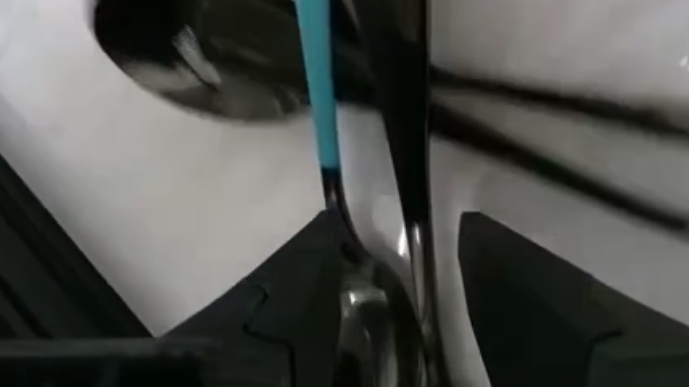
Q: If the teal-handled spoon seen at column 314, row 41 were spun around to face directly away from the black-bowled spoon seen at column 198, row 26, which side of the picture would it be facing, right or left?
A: right
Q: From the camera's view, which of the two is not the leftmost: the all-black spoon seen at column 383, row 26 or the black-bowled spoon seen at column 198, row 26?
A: the all-black spoon
